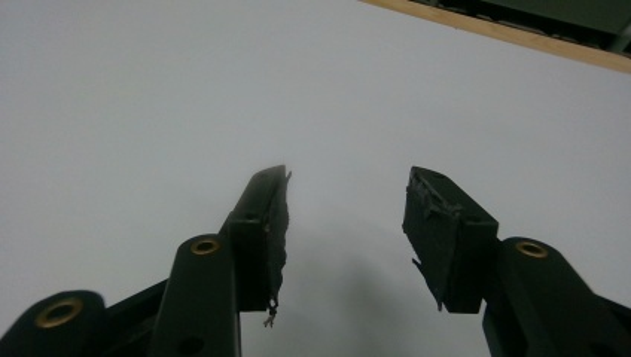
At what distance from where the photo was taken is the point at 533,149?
0.230 meters

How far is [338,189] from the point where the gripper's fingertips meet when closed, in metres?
0.082

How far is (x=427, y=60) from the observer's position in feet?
0.992

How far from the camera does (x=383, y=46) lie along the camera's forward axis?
31.4 centimetres

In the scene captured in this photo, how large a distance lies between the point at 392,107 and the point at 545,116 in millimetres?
125

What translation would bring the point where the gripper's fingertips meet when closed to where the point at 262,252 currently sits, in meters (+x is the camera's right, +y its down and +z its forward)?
(-0.021, 0.010, -0.038)

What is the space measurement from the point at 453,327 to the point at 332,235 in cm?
7.1

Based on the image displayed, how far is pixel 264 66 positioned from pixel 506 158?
202mm

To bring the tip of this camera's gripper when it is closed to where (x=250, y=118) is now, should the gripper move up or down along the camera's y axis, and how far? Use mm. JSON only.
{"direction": "up", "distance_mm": 49}

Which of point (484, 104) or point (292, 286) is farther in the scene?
point (484, 104)

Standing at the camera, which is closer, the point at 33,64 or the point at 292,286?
the point at 292,286

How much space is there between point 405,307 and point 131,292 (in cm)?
12.7

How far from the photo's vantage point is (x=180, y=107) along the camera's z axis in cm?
23.4

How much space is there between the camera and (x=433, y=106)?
0.255m

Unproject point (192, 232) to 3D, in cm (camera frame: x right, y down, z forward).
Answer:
(-6.4, 2.9, 16.9)

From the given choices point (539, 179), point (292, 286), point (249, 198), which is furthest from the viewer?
point (539, 179)

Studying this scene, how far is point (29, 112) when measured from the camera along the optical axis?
221 mm

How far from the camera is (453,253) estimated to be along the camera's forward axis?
74 mm

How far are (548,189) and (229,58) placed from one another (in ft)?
0.855

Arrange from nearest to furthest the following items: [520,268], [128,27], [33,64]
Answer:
[520,268] → [33,64] → [128,27]

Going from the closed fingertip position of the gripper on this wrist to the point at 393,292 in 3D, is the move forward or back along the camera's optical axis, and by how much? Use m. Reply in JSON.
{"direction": "forward", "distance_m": 0.043}

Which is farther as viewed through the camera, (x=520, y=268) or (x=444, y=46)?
(x=444, y=46)

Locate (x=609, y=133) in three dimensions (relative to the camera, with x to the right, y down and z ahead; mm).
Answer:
(228, -35, 249)

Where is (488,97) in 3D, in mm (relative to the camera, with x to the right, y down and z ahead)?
(145, -67, 269)

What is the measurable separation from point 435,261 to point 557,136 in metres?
0.226

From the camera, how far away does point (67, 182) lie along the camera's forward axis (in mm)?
185

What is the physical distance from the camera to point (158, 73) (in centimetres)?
26.0
